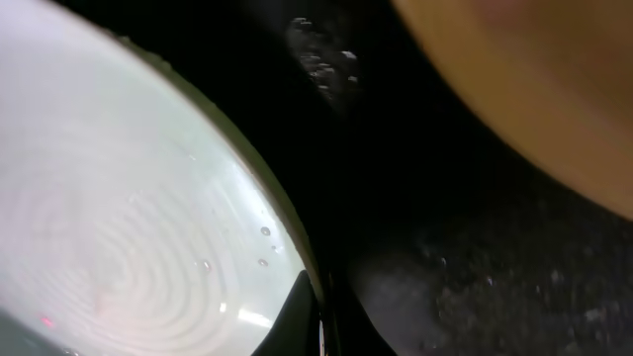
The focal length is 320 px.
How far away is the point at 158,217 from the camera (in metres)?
0.106

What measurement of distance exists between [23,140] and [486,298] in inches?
6.16

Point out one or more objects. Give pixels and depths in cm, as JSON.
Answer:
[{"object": "plate", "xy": [118, 218], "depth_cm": 10.9}]

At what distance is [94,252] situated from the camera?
0.119 meters

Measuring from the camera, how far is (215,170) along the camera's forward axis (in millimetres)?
95

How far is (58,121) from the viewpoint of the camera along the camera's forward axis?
0.325 ft

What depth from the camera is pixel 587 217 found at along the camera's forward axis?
0.266 feet

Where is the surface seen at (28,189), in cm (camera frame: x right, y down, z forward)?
(-10.0, 0.4, 11.2)

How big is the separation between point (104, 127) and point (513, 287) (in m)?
0.132

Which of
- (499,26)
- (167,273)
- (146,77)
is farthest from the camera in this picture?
(167,273)

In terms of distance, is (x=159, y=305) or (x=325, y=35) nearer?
(x=325, y=35)

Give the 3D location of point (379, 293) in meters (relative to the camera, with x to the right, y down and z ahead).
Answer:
(0.022, 0.039, 0.106)

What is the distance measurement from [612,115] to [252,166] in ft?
0.285

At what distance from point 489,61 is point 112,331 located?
0.169 m

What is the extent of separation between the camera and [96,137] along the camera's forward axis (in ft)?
0.323

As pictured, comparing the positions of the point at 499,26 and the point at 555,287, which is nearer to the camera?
the point at 499,26

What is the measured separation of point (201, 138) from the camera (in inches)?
3.64

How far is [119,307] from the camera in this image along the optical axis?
12.9 centimetres
